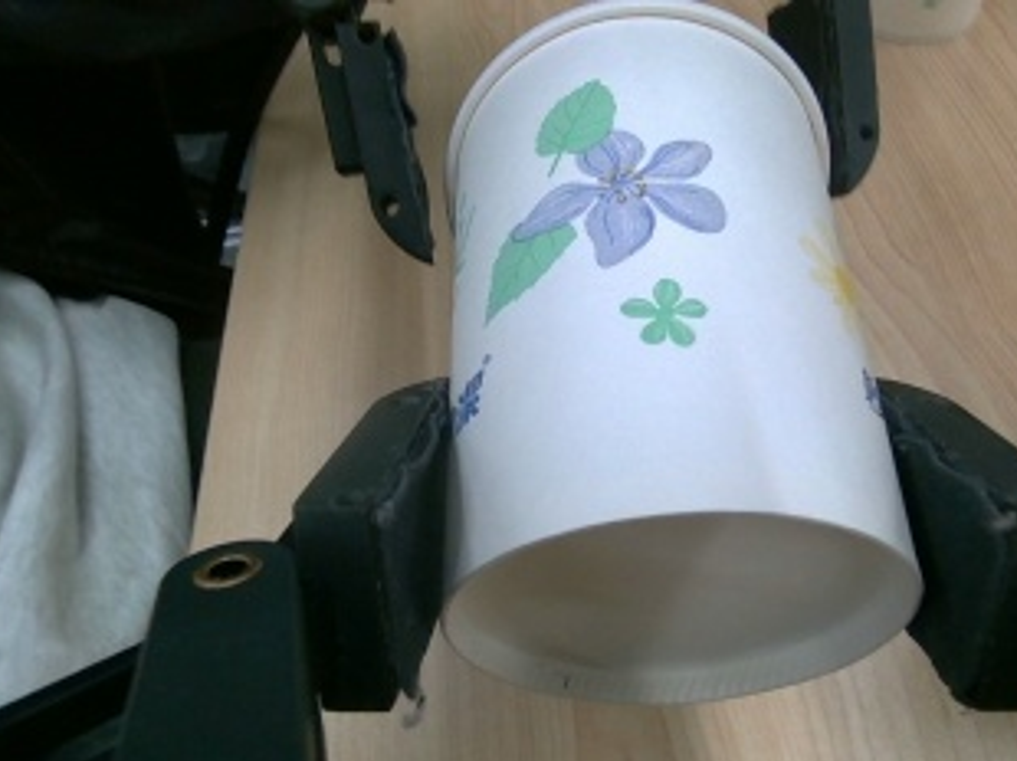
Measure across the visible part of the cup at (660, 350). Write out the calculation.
Actual size ≈ 5.1 cm
Opposite edges: (454, 350), (861, 350)
Size in the image = 861 - 454 = 407 px
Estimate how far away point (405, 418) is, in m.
0.085
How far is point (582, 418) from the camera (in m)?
0.075
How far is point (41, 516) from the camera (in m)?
0.220
